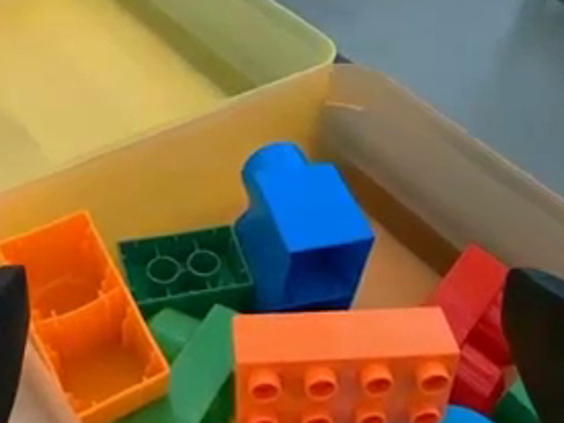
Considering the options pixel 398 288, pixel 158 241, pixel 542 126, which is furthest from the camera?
pixel 542 126

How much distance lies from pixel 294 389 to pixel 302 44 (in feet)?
0.576

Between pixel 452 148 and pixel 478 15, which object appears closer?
pixel 452 148

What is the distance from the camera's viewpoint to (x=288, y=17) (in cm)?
31.4

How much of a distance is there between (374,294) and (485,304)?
0.049 m

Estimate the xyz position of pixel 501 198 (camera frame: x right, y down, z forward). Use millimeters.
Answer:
(85, -6, 270)

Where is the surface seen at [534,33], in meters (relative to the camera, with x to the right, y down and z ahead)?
(0.824, -0.588, 2.258)

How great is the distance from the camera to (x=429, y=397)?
201 mm

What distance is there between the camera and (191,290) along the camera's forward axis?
0.850ft

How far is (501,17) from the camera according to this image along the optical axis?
91.15 inches

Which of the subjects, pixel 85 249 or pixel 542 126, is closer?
pixel 85 249

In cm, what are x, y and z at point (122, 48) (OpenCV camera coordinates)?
(-9.8, -9.9, 39.1)

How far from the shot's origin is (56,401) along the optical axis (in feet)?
0.573

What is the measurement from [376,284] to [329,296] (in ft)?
0.187

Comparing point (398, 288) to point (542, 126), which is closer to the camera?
point (398, 288)

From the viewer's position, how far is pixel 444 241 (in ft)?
0.979

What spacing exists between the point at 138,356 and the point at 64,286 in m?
0.036

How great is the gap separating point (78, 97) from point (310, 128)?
136 mm

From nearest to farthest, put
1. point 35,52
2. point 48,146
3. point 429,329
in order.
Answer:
1. point 429,329
2. point 48,146
3. point 35,52

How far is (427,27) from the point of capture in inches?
87.26

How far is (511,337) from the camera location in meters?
0.109

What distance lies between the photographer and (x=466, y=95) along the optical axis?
196.0 cm

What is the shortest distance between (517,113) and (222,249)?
1805mm
